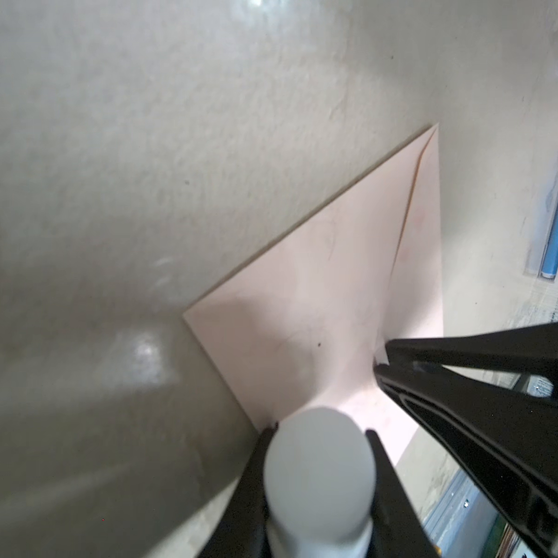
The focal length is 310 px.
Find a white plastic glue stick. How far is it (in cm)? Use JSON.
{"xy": [318, 461], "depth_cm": 6.2}
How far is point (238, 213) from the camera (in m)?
0.073
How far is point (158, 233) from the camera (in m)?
0.062
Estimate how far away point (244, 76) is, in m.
0.066
